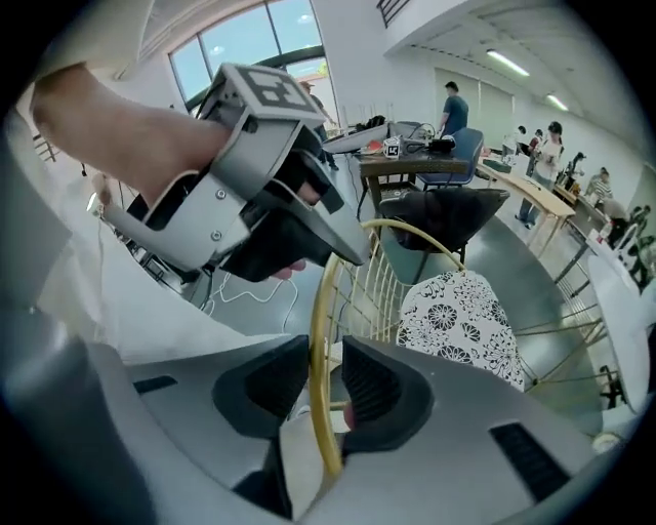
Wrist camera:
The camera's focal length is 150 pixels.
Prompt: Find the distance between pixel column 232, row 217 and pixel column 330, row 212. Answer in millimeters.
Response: around 72 mm

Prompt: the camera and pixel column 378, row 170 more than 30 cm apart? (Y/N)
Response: Y

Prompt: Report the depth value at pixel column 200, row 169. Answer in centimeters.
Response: around 7.6 cm

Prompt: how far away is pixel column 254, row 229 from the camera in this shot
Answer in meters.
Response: around 0.111 m

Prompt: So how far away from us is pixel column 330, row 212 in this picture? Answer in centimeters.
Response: around 12.0 cm

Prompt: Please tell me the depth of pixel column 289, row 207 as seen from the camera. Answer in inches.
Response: around 4.3 in

